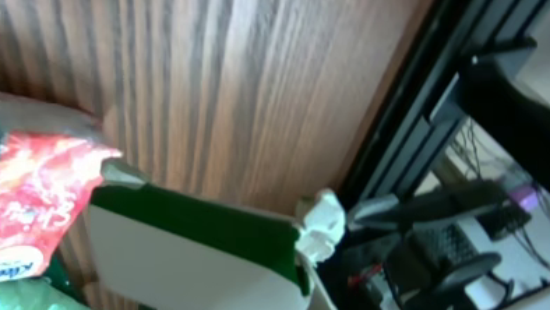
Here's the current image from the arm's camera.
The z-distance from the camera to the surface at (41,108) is 0.149m.
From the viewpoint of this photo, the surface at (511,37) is 0.255m away.
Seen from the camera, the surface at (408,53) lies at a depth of 0.244m.
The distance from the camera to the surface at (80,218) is 0.226m.
